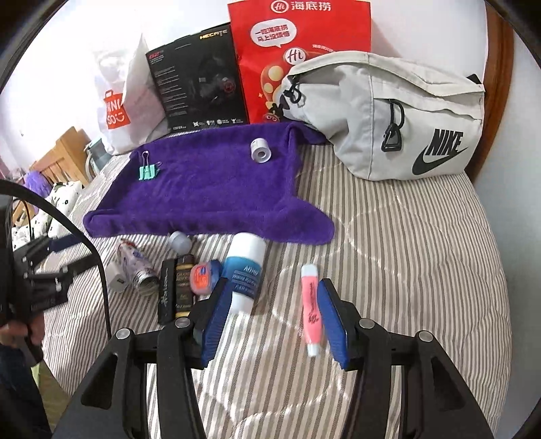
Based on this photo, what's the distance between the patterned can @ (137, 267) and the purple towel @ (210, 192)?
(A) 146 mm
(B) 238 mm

A

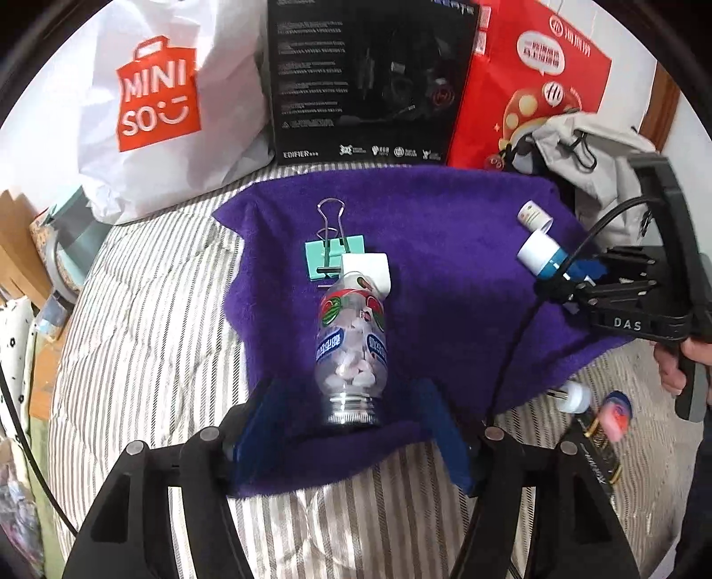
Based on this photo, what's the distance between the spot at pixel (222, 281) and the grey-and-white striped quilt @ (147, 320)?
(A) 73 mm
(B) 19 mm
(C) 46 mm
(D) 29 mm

A

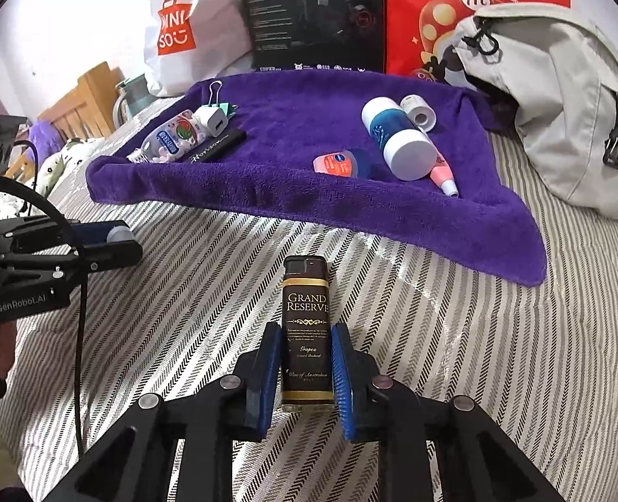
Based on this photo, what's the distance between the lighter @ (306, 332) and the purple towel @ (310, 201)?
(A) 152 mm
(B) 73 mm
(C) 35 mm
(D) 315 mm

B

